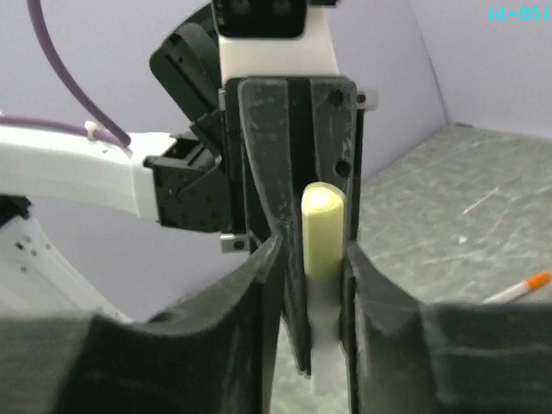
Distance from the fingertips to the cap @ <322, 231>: 1.0 in.
